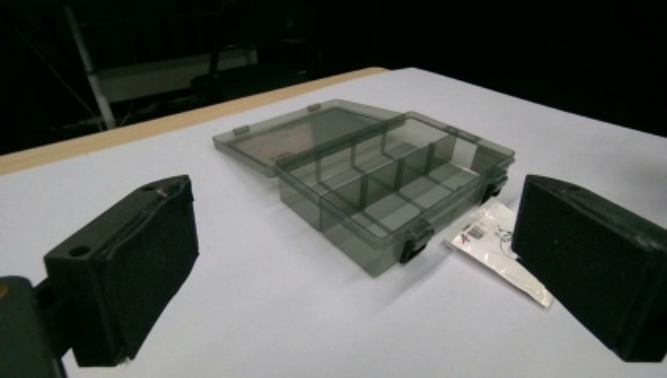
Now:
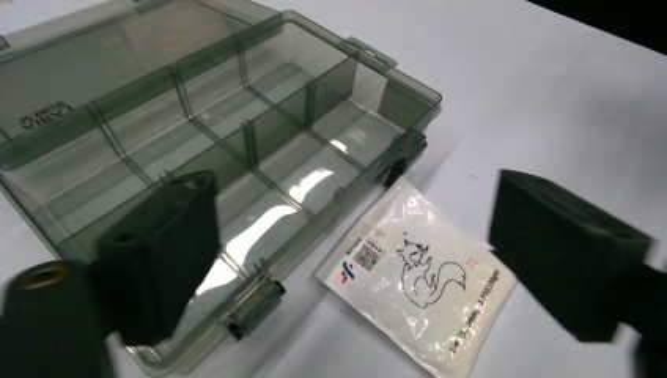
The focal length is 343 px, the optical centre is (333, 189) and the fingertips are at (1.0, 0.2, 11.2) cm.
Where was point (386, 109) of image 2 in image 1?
[475, 165]
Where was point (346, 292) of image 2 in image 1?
[466, 247]
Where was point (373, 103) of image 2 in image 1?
[467, 163]
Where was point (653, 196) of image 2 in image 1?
out of view
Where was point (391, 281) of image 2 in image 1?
[493, 246]
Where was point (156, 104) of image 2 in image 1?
[341, 155]
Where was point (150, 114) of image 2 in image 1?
[336, 159]
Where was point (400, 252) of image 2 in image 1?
[497, 234]
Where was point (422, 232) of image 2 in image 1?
[509, 225]
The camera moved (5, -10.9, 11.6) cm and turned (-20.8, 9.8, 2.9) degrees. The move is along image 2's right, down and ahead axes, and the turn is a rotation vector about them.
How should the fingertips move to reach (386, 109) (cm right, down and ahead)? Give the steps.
Same point in image 1: (475, 165)
Lens distortion: small
With the camera's turn undone = (475, 165) rotated by (20.8, -9.8, -2.9) degrees = (415, 29)
Disparity in y = 29 - 109 = -80 px
Pixels from centre = 29 - 189 = -160 px
Depth = (focal length · move down - pixels from centre · move ahead) / disparity = (343 · (-10.9) - (-160) · 11.6) / (-80) = (-3738.7 - (-1856)) / (-80) = -1882.7 / (-80) = 23.5 cm
Right of the camera = (x - centre x) · depth / focal length = (386 - 333) · 23.5 / 343 = 3.6 cm
Down from the camera = (y - centre y) · depth / focal length = (109 - 189) · 23.5 / 343 = -5.5 cm
From the fingertips = (right, down, depth) - fingertips = (3.6, -5.5, 23.5) - (1.0, 0.2, 11.2) = (2.6, -5.7, 12.3) cm
If I closed now, would that point be between the fingertips? no
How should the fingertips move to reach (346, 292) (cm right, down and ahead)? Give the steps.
Same point in image 1: (466, 247)
Lens distortion: small
With the camera's turn undone = (466, 247) rotated by (20.8, -9.8, -2.9) degrees = (402, 116)
Disparity in y = 116 - 292 = -176 px
Pixels from centre = 116 - 189 = -73 px
Depth = (focal length · move down - pixels from centre · move ahead) / disparity = (343 · (-10.9) - (-73) · 11.6) / (-176) = (-3738.7 - (-846.8)) / (-176) = -2891.9 / (-176) = 16.4 cm
Right of the camera = (x - centre x) · depth / focal length = (346 - 333) · 16.4 / 343 = 0.6 cm
Down from the camera = (y - centre y) · depth / focal length = (292 - 189) · 16.4 / 343 = 4.9 cm
From the fingertips = (right, down, depth) - fingertips = (0.6, 4.9, 16.4) - (1.0, 0.2, 11.2) = (-0.4, 4.7, 5.2) cm
If I closed now, would that point be between the fingertips? no
